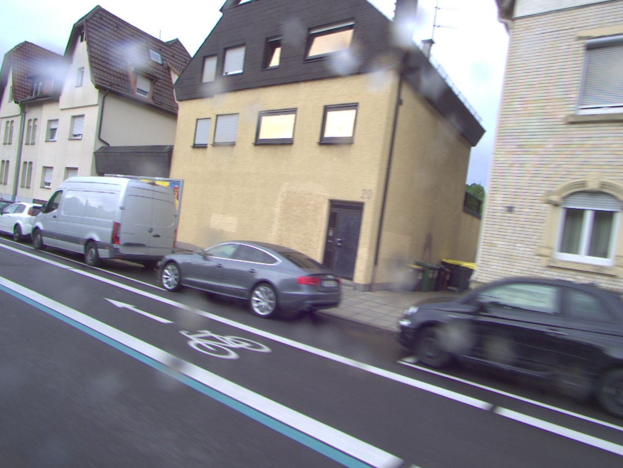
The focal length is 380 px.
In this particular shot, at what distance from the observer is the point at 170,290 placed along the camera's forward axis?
9.03 metres

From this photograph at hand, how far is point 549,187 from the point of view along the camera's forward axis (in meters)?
9.04

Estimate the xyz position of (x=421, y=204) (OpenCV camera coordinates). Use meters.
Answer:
(4.26, -1.08, 14.75)

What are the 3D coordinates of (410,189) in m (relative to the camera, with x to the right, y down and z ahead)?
(3.60, -1.55, 13.79)

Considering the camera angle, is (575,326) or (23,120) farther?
(23,120)

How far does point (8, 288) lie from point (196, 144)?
1217 centimetres

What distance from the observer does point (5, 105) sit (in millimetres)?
33651

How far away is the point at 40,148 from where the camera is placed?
29.3 m

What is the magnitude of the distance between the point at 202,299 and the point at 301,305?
2.61 meters

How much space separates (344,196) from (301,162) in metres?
2.30

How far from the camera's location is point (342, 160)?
1271 centimetres

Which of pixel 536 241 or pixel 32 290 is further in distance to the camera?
pixel 536 241

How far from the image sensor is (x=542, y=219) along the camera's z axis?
9083 millimetres

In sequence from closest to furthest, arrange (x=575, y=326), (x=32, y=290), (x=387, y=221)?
(x=575, y=326)
(x=32, y=290)
(x=387, y=221)

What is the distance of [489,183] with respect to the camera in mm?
10121

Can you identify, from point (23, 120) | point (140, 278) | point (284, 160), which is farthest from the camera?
point (23, 120)

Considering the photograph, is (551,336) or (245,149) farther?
(245,149)

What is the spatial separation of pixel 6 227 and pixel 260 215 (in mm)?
10255

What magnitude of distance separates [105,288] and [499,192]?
9584 millimetres

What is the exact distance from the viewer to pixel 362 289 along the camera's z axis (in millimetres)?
11843

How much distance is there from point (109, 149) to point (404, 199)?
18080mm

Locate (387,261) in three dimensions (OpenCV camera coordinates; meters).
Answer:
(2.58, 0.92, 12.94)

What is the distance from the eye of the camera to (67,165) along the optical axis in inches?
1005
